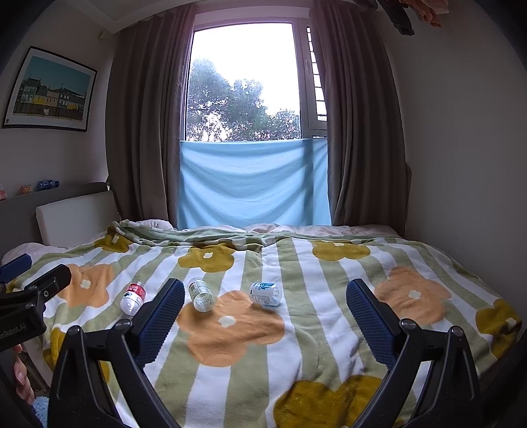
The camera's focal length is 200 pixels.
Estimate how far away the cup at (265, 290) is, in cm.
54.8
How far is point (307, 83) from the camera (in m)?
1.196
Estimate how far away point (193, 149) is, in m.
1.293
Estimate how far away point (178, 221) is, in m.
1.377
